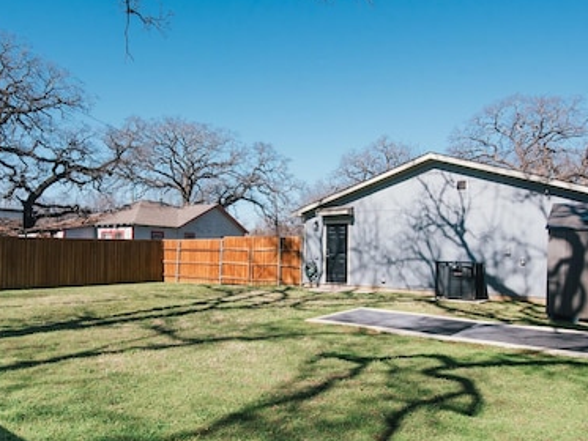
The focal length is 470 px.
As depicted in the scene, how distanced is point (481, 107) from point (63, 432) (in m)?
38.2

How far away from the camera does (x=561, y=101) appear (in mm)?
34056

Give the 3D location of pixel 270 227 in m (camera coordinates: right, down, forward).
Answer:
(-2.23, 0.70, 40.69)

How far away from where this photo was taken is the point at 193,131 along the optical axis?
1449 inches

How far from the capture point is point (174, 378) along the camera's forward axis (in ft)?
15.5

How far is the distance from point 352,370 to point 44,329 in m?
5.13

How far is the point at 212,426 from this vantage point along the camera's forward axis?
3484 millimetres

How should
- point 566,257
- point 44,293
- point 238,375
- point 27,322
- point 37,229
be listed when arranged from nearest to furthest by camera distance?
point 238,375, point 27,322, point 566,257, point 44,293, point 37,229

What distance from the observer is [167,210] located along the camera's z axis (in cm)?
3343

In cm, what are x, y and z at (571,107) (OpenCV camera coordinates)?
(1757, -711, 3366)

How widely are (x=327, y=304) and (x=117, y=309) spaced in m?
5.06

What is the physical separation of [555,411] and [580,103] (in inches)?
1349

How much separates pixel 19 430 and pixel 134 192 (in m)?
34.4

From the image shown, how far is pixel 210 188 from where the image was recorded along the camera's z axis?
3827cm

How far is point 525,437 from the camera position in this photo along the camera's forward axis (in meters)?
3.60

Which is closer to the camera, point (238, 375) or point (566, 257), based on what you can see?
point (238, 375)

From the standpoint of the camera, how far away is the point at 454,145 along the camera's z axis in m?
37.3

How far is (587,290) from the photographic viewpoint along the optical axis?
946 cm

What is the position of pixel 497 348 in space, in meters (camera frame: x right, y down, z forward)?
(2.73, 1.78, 6.77)

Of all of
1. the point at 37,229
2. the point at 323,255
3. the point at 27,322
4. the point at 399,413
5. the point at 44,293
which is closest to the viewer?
the point at 399,413

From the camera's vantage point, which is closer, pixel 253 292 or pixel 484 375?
pixel 484 375

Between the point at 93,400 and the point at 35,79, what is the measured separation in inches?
1073
